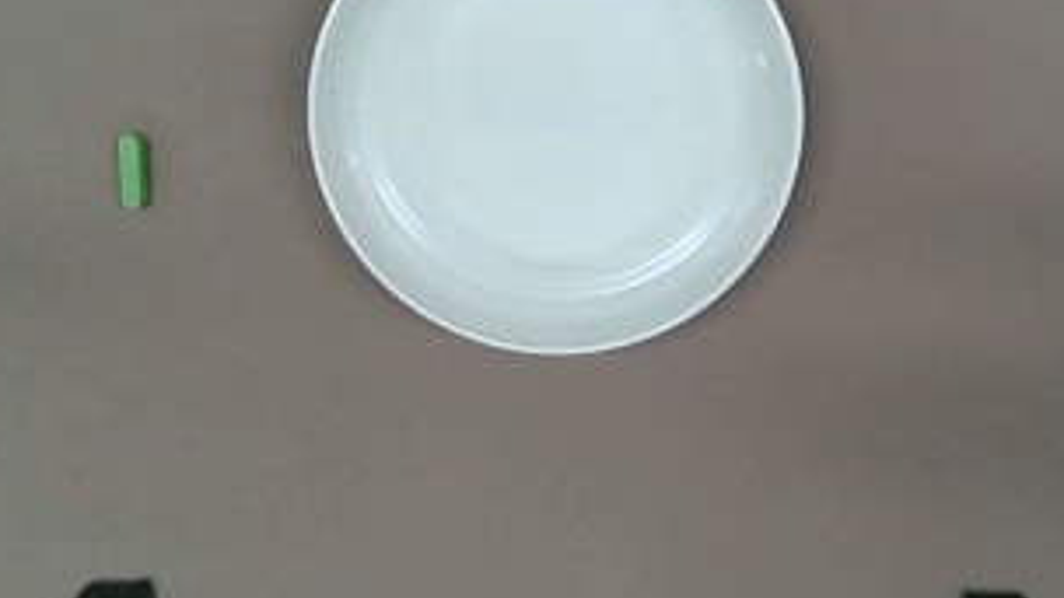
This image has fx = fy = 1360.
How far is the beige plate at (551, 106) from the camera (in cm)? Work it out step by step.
Physical span ≈ 20.1 cm
Opposite edges: (306, 113), (806, 113)
Span in pixels = 806 − 306 = 500 px
Distance from the camera = focal length × physical span / span in pixels = 1360 × 20.1 / 500 = 54.7 cm
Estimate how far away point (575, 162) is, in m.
0.57
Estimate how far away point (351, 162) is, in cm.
55.8
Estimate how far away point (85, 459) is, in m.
0.61
